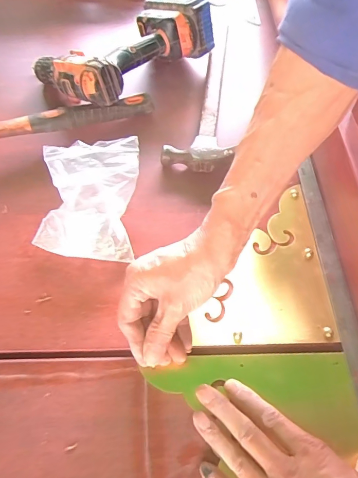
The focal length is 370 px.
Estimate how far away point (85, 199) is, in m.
0.369
